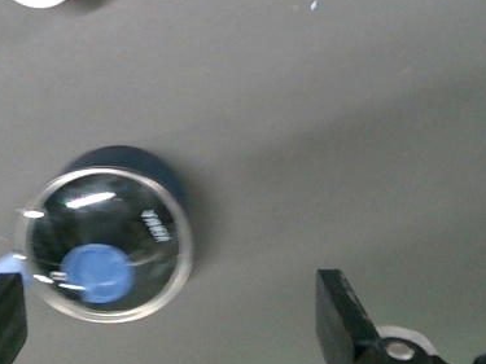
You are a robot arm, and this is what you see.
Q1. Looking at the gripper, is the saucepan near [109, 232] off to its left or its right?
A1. Left.

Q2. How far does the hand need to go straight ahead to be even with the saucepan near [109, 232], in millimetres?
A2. Approx. 327 millimetres.

